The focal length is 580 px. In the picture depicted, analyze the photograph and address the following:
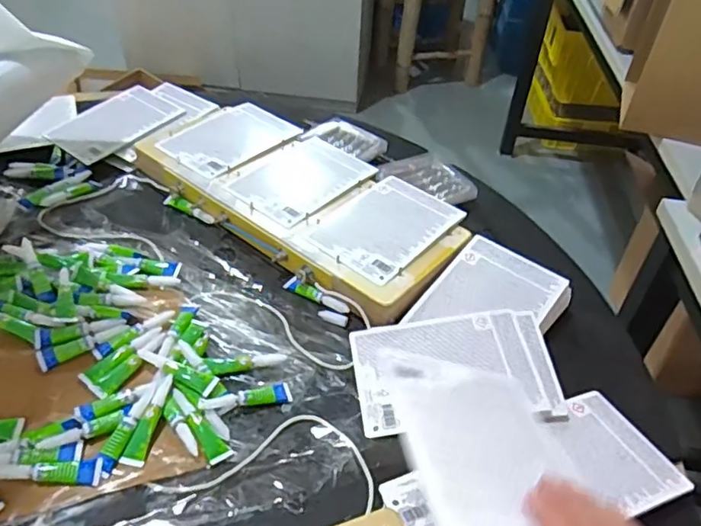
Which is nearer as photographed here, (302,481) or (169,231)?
(302,481)

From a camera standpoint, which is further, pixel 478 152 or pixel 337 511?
pixel 478 152

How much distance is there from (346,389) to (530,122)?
2.123m

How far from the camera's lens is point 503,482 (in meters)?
0.324

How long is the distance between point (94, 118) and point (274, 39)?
66.91 inches

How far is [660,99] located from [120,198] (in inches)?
32.63

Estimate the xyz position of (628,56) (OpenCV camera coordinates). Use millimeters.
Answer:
(552, -411, 1163)

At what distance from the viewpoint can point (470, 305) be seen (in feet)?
1.993

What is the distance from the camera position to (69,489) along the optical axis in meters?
0.456

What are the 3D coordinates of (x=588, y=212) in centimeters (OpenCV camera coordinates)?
(85.3, -18.1, 209.3)

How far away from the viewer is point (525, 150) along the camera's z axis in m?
2.579

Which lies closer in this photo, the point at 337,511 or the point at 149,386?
the point at 337,511

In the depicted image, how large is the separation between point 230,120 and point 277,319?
1.161 feet

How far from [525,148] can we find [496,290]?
2103 millimetres

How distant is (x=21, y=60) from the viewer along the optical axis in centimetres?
64.5

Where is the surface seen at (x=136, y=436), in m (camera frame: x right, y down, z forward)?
(-0.178, 0.144, 0.486)

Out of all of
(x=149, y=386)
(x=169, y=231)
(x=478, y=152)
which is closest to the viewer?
(x=149, y=386)

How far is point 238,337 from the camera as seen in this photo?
0.582 m

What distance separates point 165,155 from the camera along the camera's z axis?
75.7 cm

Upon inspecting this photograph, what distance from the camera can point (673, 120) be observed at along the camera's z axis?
0.939 metres

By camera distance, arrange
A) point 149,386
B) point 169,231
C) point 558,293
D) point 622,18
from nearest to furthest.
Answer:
point 149,386, point 558,293, point 169,231, point 622,18

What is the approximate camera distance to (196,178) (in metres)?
0.730

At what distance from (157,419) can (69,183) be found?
394 millimetres
